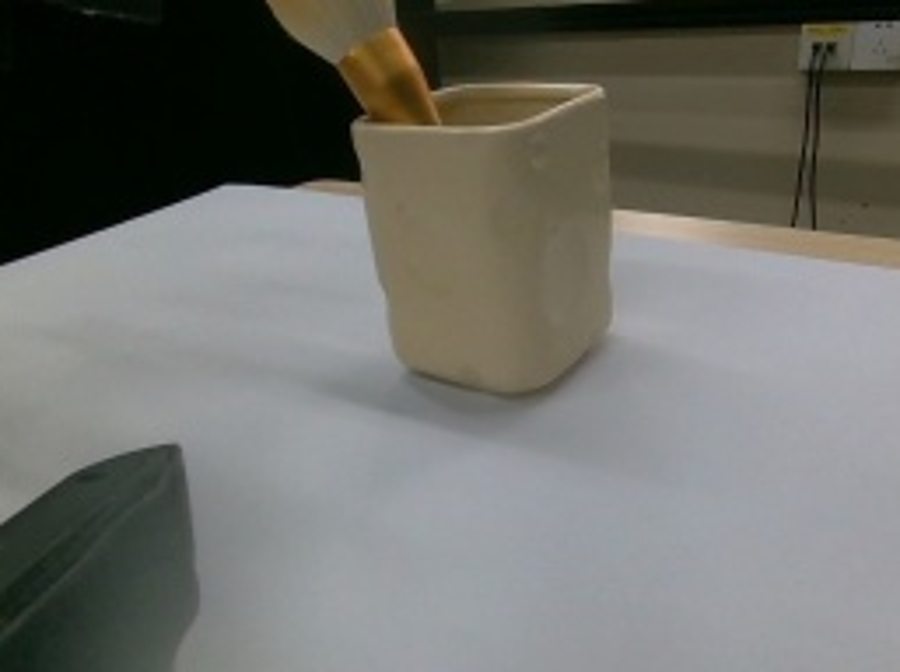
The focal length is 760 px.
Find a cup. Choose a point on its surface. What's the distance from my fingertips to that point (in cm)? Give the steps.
Where the fingertips would meet: at (552, 463), depth ≈ 11.2 cm
Cup: at (485, 183), depth ≈ 26.2 cm
Forward = object depth − fingertip depth = 26.2 − 11.2 = 15.0 cm
Right of the fingertips ≈ -1.1 cm
Down from the fingertips ≈ -8.7 cm
Distance = √(forward² + right² + down²) = √(15.0² + (-1.1)² + (-8.7)²) = 17.4 cm
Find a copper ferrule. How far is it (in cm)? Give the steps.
Location: (376, 64)
Edge pixels: (363, 103), (420, 70)
Span in pixels = √((420 − 363)² + (103 − 70)²) = 66 px
Real span ≈ 2.5 cm
Distance = focal length × real span ÷ span in pixels = 760 × 2.5 ÷ 66 = 28.8 cm
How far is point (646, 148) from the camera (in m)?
1.57
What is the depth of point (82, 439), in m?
0.33
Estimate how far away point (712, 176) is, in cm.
151.8
